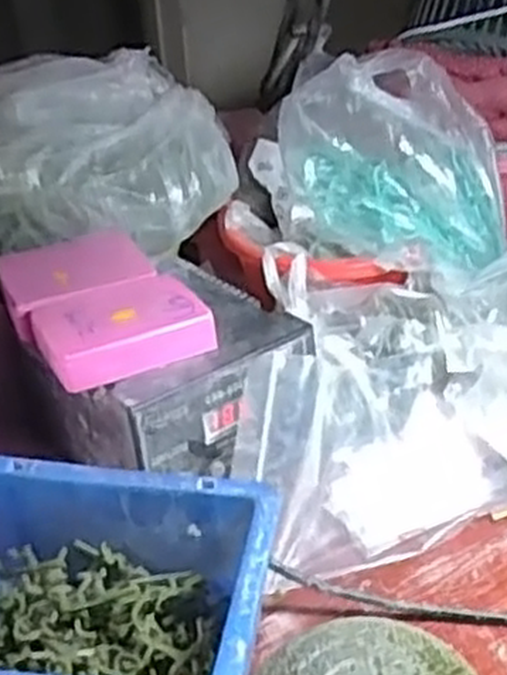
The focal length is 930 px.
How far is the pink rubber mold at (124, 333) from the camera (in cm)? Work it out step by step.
Edge pixels: (41, 356), (204, 303)
Real span ~ 8.6 cm
Span in the image = sqrt((204 - 41)**2 + (356 - 303)**2) = 171 px
Distance = focal length * real span / span in the image = 930 * 8.6 / 171 = 46.8 cm
